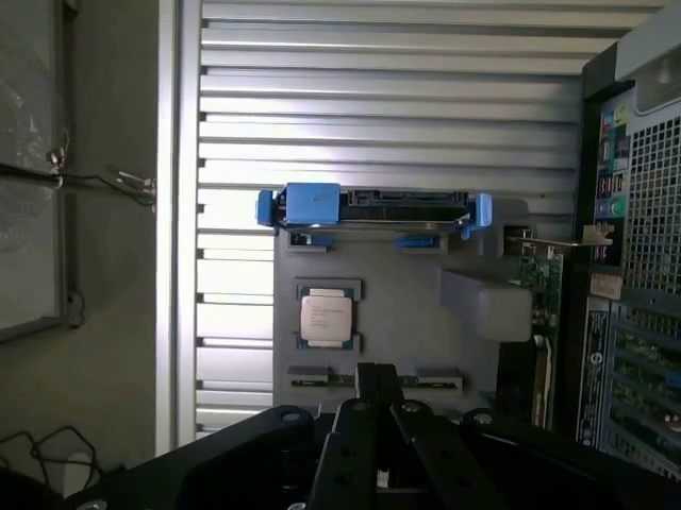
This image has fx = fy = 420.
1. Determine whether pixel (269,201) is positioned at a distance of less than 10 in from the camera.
yep
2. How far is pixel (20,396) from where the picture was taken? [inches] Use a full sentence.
The distance between the lens and pixel (20,396) is 48.3 in.
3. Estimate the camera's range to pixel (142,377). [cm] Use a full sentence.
From where the picture was taken, pixel (142,377) is about 120.6 cm away.
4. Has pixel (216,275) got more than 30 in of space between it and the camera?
nope
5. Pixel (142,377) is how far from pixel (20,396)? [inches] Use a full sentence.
distance from pixel (20,396) to pixel (142,377) is roughly 14.9 in
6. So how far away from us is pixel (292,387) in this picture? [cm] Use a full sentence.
The camera sees pixel (292,387) at a depth of 34.0 cm.
